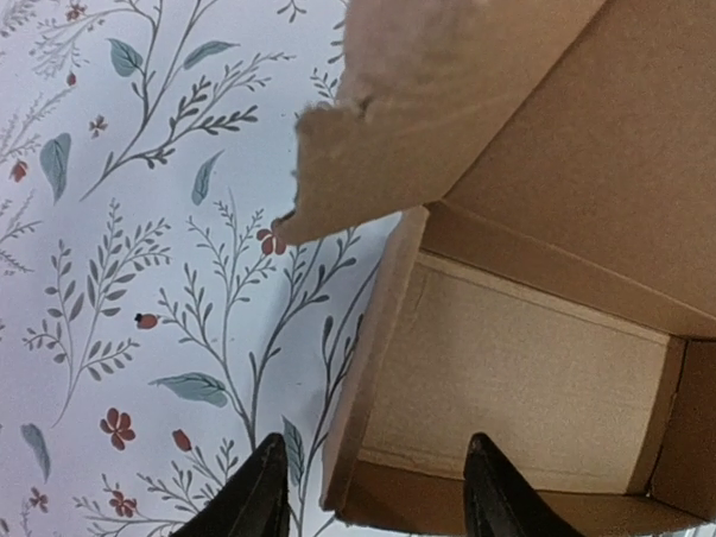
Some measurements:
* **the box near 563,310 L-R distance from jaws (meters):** right 0.083
